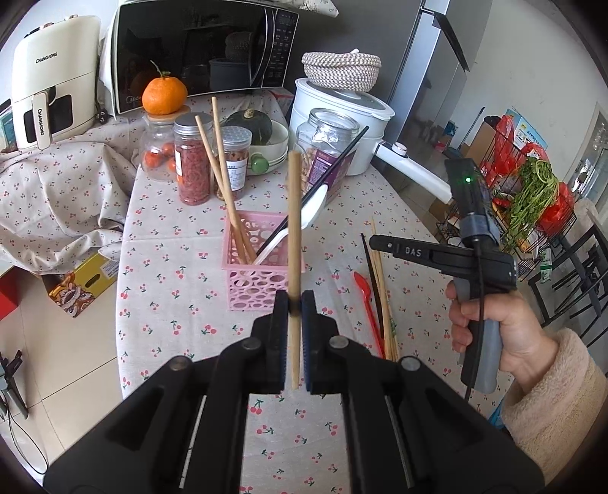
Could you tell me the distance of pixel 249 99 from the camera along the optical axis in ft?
1.90

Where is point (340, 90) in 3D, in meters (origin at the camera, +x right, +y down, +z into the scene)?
(0.102, -0.321, 0.427)

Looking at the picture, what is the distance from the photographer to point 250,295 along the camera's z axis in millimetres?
248

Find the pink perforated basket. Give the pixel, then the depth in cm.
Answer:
(258, 281), 22.7 cm

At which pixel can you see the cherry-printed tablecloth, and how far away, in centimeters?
(182,289), 27.4 centimeters

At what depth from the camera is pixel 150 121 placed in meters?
0.32

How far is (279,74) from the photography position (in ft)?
1.73

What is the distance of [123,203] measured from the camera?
44.6 centimetres

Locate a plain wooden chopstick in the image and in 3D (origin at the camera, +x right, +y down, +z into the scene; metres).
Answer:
[293, 243], at (0.000, 0.002, 0.116)

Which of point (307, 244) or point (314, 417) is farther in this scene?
point (307, 244)

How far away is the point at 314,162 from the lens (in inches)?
14.76

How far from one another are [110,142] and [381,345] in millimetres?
629

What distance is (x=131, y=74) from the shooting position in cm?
28.1

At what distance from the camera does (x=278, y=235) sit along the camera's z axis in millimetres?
240

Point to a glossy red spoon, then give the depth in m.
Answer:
[365,293], 0.322 m

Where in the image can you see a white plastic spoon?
(304, 217)

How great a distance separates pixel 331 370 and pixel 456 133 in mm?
2911

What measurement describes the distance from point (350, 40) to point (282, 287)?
73.3cm

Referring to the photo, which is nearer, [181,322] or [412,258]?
[412,258]

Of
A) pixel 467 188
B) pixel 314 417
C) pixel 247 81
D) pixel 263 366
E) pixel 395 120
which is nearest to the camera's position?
pixel 263 366

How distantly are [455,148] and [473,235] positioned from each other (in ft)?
9.03

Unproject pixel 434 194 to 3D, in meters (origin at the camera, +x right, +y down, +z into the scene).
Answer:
(0.306, -0.096, 0.438)
